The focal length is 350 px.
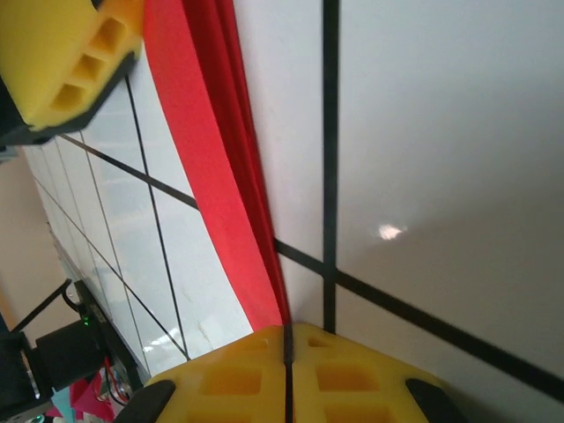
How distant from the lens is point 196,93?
88 millimetres

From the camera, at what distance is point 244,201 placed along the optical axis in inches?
3.47

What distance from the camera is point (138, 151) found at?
0.146 metres

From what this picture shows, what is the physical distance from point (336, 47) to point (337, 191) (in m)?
0.026

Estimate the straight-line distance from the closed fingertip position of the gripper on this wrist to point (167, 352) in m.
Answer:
0.157

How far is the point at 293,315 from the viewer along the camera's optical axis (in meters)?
0.094

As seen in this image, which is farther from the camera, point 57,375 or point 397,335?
point 57,375

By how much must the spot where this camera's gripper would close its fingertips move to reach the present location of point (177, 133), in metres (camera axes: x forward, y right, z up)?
(0.011, -0.033, 0.059)

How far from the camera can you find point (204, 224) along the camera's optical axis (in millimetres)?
120

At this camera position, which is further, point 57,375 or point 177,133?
point 57,375

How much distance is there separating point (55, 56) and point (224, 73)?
0.169 feet

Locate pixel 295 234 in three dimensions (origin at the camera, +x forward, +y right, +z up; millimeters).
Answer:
(83, 3, -5)

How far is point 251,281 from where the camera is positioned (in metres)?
0.100

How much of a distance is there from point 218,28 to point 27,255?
0.695 meters

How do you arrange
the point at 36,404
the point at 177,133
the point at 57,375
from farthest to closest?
1. the point at 57,375
2. the point at 36,404
3. the point at 177,133

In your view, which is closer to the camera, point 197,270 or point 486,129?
point 486,129

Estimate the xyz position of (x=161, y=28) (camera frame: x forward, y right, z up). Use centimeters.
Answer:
(9.1, -3.2, 4.9)

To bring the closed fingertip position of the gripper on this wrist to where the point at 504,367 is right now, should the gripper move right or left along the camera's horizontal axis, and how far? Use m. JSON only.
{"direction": "right", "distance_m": 0.032}

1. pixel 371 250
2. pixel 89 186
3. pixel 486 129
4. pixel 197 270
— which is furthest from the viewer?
pixel 89 186

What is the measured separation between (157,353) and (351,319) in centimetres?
21.5

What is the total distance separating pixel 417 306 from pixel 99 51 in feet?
0.351

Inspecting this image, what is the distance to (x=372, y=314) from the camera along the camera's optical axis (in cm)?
7.1

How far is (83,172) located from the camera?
0.801 feet

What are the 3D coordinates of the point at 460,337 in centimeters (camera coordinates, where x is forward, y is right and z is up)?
(5.7, 3.0, -2.0)

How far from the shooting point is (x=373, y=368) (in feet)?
0.221

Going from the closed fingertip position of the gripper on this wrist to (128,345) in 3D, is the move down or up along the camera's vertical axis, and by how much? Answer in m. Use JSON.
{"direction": "down", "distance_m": 0.094}
